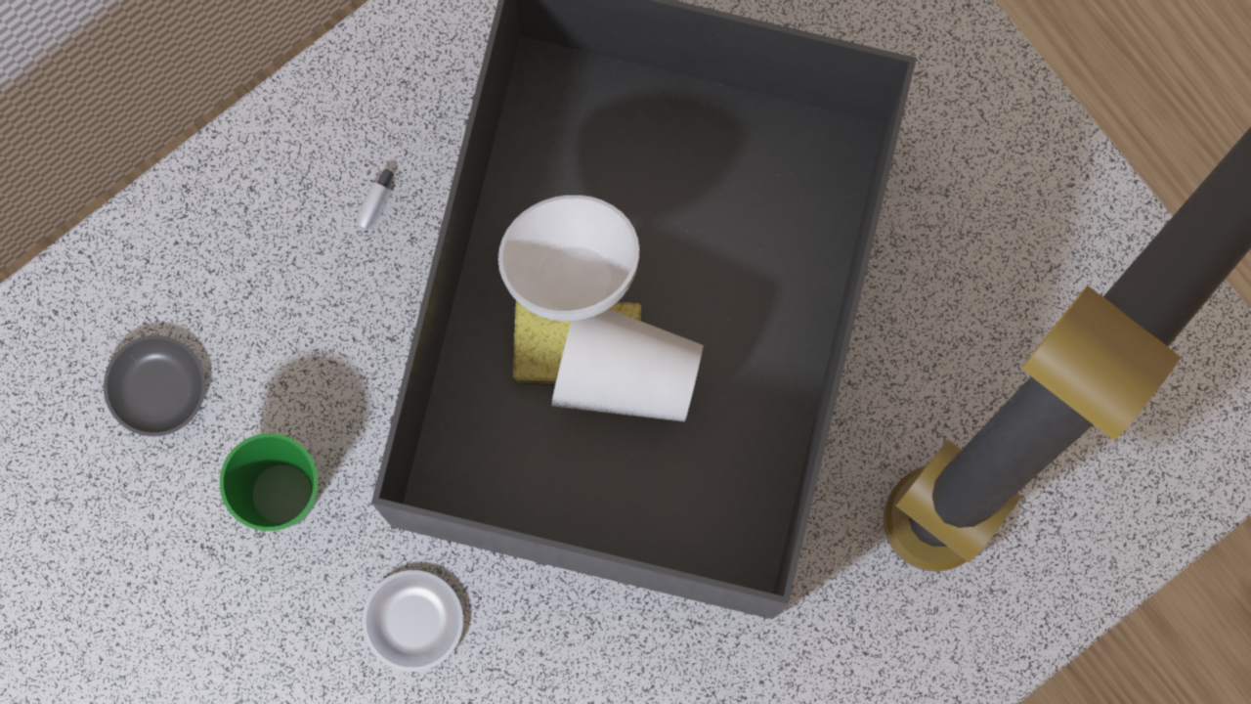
**Question:** Depth estimate for the cup seen at column 626, row 368, please.
A) 392 cm
B) 149 cm
C) 242 cm
D) 92 cm
**Answer:** C

**Question:** The bowl seen at column 412, row 621 is how far from the camera?
A) 444 cm
B) 250 cm
**Answer:** B

**Question:** Camera distance of point column 846, row 256?
A) 699 cm
B) 153 cm
C) 421 cm
D) 254 cm
**Answer:** D

**Question:** In this picture, how far from the camera is the plug seen at column 374, row 200?
A) 454 cm
B) 253 cm
**Answer:** B

**Question:** Which is the far one, point column 1186, row 23 or point column 144, row 274?
A) point column 144, row 274
B) point column 1186, row 23
**Answer:** B

**Question:** For this photo, is point column 853, row 106 or point column 51, row 118 closer to the camera?
A) point column 51, row 118
B) point column 853, row 106
**Answer:** B

**Question:** Find the depth of point column 1027, row 194.
A) 390 cm
B) 255 cm
**Answer:** B

**Question:** what depth is point column 530, row 403 at
A) 363 cm
B) 252 cm
**Answer:** B

